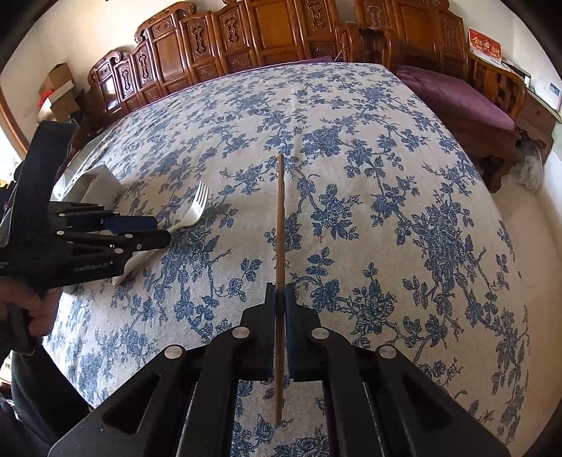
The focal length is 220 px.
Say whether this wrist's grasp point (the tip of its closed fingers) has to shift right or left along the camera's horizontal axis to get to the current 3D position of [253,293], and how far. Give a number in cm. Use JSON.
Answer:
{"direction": "left", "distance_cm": 2.0}

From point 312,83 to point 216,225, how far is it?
368 millimetres

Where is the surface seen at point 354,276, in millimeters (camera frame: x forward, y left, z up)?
(145, -53, -28)

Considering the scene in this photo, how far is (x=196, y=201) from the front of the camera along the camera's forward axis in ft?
0.658

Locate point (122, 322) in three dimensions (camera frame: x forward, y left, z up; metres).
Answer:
(0.157, 0.153, -0.083)

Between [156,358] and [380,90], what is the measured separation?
1.556ft

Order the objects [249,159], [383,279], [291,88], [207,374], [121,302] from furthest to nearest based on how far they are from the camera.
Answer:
[291,88]
[249,159]
[121,302]
[383,279]
[207,374]

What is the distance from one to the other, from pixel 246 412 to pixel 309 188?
0.192 meters

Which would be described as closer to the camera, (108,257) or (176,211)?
(108,257)

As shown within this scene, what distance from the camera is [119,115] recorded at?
1219mm

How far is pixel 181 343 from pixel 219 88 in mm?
581

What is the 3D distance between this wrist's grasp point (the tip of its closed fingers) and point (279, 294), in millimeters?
7

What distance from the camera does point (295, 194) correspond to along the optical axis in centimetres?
19.6

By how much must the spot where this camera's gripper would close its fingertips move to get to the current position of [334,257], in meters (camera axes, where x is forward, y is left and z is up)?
(0.027, -0.040, 0.021)

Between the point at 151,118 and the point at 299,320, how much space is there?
2.147 feet

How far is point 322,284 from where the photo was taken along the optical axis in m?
0.148

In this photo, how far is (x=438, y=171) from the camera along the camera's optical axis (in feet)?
0.598

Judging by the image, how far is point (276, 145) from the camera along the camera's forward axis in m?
0.248

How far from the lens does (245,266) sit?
167 mm

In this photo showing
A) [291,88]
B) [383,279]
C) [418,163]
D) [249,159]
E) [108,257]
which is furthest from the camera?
[291,88]

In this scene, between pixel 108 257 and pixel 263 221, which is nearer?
pixel 108 257

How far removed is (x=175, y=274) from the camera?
175 mm

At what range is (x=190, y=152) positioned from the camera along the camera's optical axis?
28.6 cm

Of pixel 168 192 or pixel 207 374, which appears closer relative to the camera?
pixel 207 374

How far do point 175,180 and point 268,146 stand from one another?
0.421ft

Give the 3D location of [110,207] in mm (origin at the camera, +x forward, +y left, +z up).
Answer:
(263, 267, 46)

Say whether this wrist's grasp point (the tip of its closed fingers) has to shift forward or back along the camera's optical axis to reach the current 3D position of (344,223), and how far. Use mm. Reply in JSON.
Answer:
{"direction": "forward", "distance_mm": 42}
